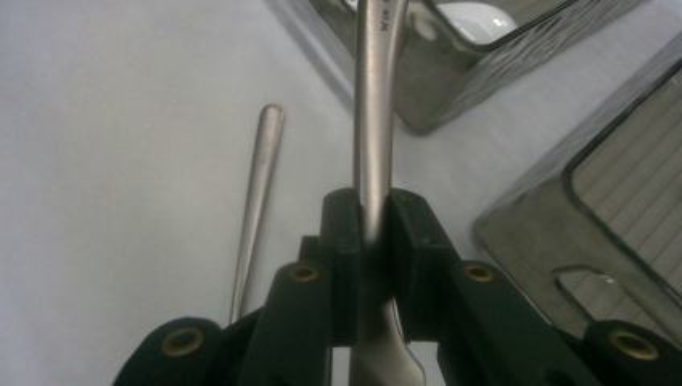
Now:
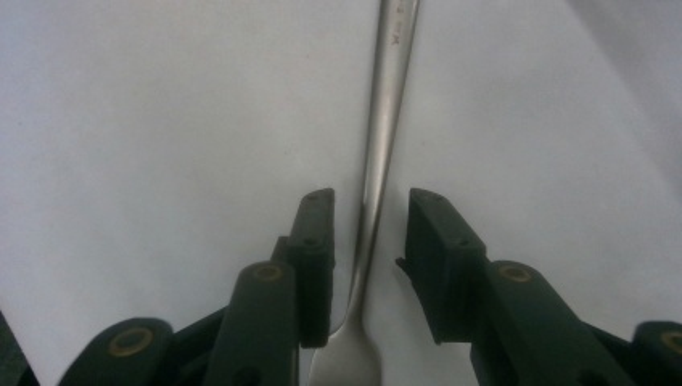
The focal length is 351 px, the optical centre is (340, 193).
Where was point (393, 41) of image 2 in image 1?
[263, 161]
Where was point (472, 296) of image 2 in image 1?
on the gripper
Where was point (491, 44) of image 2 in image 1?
[324, 163]
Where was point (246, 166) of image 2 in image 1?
[159, 242]
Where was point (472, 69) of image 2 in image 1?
[313, 178]
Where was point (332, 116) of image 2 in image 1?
[222, 208]
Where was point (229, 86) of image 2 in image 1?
[151, 188]
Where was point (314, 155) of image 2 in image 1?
[208, 234]
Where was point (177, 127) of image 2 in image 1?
[110, 216]
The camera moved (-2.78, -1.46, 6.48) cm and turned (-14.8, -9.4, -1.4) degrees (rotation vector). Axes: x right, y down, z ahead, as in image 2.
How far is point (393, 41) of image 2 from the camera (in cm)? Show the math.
In image 1: (263, 161)
Lens distortion: small
With the camera's turn undone = (263, 161) rotated by (14.8, 9.4, 1.4) degrees = (321, 66)
Disparity in x = 321 - 393 = -72 px
Pixels from centre = 321 - 340 = -19 px
Depth = (focal length * move right - pixels from centre * move ahead) / disparity = (351 * (-2.78) - (-19) * 6.48) / (-72) = (-975.78 - (-123.12)) / (-72) = -852.66 / (-72) = 11.8 cm
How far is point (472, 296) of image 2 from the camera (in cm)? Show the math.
In image 1: it moves with the camera, so can't triangulate
Depth by eye ≈ 7.0 cm
